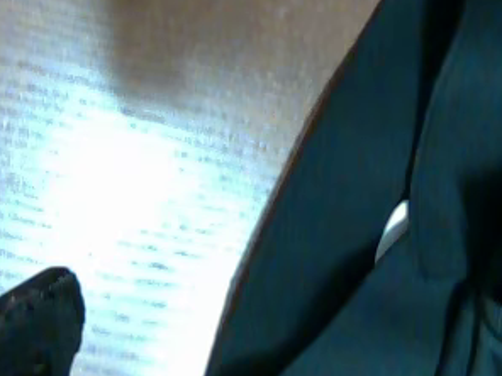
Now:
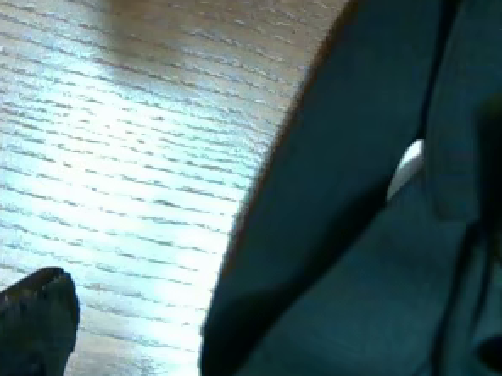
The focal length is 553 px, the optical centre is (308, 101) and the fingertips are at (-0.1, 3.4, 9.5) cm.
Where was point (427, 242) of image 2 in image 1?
[416, 302]
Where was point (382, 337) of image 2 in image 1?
out of view
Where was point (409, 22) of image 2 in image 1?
[389, 94]
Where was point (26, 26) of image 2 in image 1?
[29, 103]
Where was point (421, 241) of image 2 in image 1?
[410, 300]
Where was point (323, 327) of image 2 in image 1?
out of view
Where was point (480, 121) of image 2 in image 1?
[462, 184]
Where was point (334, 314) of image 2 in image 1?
[329, 374]
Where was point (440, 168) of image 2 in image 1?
[425, 228]
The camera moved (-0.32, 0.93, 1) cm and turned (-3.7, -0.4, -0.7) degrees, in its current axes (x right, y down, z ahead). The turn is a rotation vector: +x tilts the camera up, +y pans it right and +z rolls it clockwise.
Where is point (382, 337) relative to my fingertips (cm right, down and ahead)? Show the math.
Match in image 1: out of view, so can't triangulate
Estimated depth ≈ 18.5 cm
Right of the camera = (x − centre x) × depth / focal length = (382 − 308) × 18.5 / 553 = 2.5 cm
Down from the camera = (y − centre y) × depth / focal length = (337 − 101) × 18.5 / 553 = 7.9 cm
Offset = (right, down, depth) − fingertips = (2.5, 7.9, 18.5) − (-0.1, 3.4, 9.5) = (2.6, 4.5, 9.0) cm
Between the fingers? no
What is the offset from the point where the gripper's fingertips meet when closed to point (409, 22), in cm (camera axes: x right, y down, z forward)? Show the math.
Match in image 1: (389, 94)
Lens distortion: small
With the camera's turn undone = (389, 94) rotated by (3.7, 0.4, 0.7) degrees = (393, 59)
Disparity in y = 59 − 22 = 37 px
Pixels from centre = 59 − 101 = -42 px
Depth = (focal length × move down − pixels from centre × move ahead) / disparity = (553 × 0.93 − (-42) × 1) / 37 = (514.29 − (-42)) / 37 = 556.29 / 37 = 15.0 cm
Right of the camera = (x − centre x) × depth / focal length = (409 − 308) × 15.0 / 553 = 2.7 cm
Down from the camera = (y − centre y) × depth / focal length = (22 − 101) × 15.0 / 553 = -2.1 cm
Offset = (right, down, depth) − fingertips = (2.7, -2.1, 15.0) − (-0.1, 3.4, 9.5) = (2.8, -5.5, 5.5) cm
Between the fingers? no
